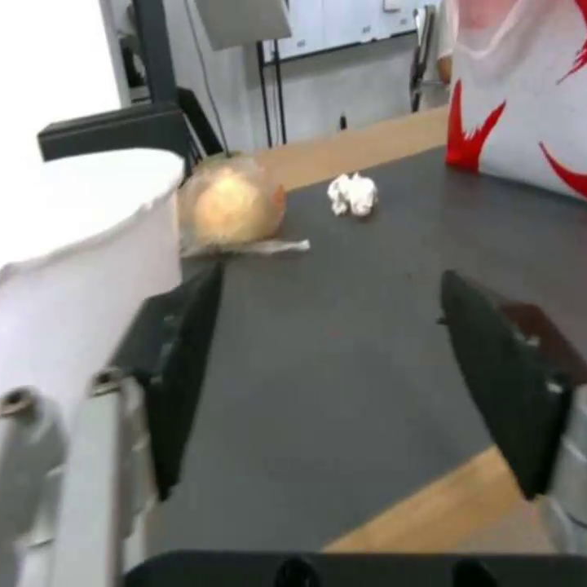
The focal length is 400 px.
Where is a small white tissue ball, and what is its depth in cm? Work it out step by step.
Pixel: (353, 195)
Opposite edges: (329, 198), (378, 193)
Size in the image = sqrt((378 - 329)^2 + (198 - 193)^2) = 49 px
Physical size: about 5.4 cm
Distance = focal length * physical size / size in the image = 400 * 5.4 / 49 = 44.1 cm
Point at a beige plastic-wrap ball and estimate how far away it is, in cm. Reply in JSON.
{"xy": [231, 204], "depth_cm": 37.9}
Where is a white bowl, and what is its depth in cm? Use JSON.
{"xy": [15, 277], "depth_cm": 15.3}
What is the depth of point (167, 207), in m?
0.229
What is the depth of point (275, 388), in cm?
22.4
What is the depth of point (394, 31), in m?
2.852
